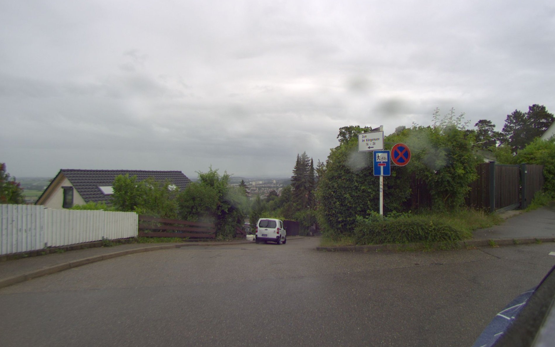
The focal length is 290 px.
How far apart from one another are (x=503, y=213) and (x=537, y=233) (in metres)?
1.51

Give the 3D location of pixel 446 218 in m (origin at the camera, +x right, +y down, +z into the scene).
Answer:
(3.78, 0.97, 6.60)

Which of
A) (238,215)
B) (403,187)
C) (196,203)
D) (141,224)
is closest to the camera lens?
(403,187)

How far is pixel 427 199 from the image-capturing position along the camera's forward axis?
895cm

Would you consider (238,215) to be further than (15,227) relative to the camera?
Yes

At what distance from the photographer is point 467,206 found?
27.1 feet

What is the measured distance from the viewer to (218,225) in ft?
63.0

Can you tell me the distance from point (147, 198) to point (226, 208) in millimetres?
7030

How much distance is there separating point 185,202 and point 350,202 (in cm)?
1081

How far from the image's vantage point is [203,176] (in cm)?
1986

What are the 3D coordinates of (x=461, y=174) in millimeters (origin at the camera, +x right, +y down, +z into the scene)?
(4627, 22, 7423)

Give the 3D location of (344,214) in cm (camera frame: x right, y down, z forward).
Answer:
(188, 111, 820)

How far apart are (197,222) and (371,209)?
10458mm

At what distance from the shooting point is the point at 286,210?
7559 centimetres

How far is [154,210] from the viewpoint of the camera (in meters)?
12.2

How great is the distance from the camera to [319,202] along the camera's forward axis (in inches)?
343

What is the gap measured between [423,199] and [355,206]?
2.57 metres

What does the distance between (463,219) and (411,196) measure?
136 centimetres

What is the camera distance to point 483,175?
8.37 meters

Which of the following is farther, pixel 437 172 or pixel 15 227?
pixel 437 172

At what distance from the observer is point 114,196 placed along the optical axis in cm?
1151

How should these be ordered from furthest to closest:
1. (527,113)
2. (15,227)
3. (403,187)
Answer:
(527,113) > (403,187) > (15,227)

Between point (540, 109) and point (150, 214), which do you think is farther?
point (540, 109)
